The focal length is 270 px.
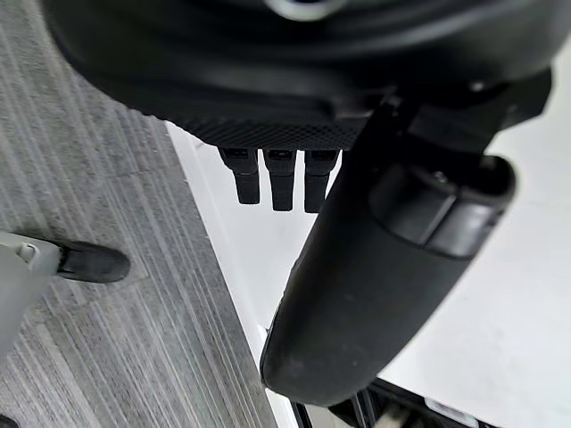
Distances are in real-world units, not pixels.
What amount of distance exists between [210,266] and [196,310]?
10.9 cm

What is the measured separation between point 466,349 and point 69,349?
0.648 m

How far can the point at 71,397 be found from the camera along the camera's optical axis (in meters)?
0.487

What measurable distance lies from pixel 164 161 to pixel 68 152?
0.553 feet

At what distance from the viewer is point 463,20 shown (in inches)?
1.47

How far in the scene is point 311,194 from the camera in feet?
0.503

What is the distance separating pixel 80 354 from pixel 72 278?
0.484 feet

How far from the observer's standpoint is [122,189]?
55.3cm

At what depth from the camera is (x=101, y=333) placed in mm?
521

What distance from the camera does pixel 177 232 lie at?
0.619 meters

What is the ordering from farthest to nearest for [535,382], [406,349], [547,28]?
[406,349] > [535,382] > [547,28]

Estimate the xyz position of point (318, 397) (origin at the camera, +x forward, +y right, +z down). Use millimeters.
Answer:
(64, 5, 41)

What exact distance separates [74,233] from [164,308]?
9.07 inches

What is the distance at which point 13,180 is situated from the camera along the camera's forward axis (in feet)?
1.480

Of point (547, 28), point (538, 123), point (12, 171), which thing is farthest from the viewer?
point (12, 171)

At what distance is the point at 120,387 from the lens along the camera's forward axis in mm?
538

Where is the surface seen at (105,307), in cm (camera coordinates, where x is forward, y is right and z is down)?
(52.7, -38.5, 16.1)

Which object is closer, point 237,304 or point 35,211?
point 35,211

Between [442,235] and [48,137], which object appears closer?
[442,235]

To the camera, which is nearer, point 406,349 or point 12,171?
point 406,349

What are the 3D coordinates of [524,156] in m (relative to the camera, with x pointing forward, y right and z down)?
(0.193, 0.163, -0.051)

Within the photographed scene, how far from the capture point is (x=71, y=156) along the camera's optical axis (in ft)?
1.646

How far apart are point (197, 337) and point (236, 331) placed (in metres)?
0.103
